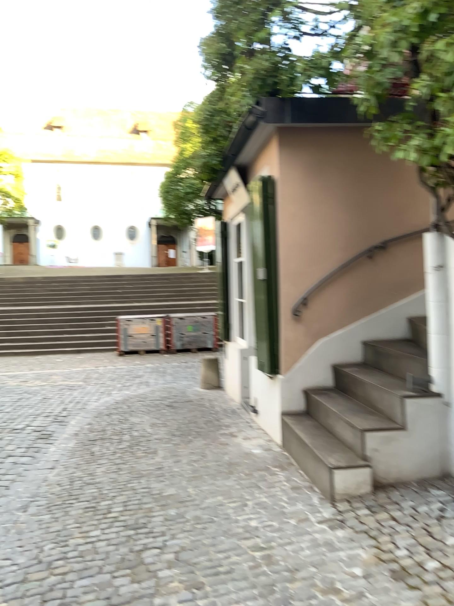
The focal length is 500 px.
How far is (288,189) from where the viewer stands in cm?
420

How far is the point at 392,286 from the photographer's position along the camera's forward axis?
14.3ft

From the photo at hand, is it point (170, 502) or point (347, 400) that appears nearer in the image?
point (170, 502)

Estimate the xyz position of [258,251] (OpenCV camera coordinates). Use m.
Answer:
(0.28, -0.39, 4.38)

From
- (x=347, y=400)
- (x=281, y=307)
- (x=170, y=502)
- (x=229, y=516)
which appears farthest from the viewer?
(x=281, y=307)

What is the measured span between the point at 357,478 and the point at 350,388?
43.8 inches

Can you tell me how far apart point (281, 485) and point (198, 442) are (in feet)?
4.25

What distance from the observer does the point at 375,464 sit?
3068 mm

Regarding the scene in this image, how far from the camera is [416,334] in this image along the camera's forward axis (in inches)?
166

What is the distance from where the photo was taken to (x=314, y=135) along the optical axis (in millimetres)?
4195

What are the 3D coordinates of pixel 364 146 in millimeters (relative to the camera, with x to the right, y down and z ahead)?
(1172, -1268, 4281)

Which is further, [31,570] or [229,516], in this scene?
[229,516]

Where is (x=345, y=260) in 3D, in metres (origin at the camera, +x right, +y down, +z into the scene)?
(1.01, -0.30, 4.27)

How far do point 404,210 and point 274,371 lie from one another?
179cm

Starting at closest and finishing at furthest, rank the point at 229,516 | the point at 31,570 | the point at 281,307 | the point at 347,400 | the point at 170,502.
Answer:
the point at 31,570
the point at 229,516
the point at 170,502
the point at 347,400
the point at 281,307

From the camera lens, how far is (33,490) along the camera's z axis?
3691mm

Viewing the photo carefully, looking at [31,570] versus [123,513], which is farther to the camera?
[123,513]

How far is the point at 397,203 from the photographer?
4348mm

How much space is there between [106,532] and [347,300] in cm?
257

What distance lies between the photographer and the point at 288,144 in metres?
4.21

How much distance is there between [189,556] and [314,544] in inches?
24.7

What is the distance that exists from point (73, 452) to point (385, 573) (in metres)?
3.14

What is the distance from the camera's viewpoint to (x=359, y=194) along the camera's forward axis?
4.28 metres
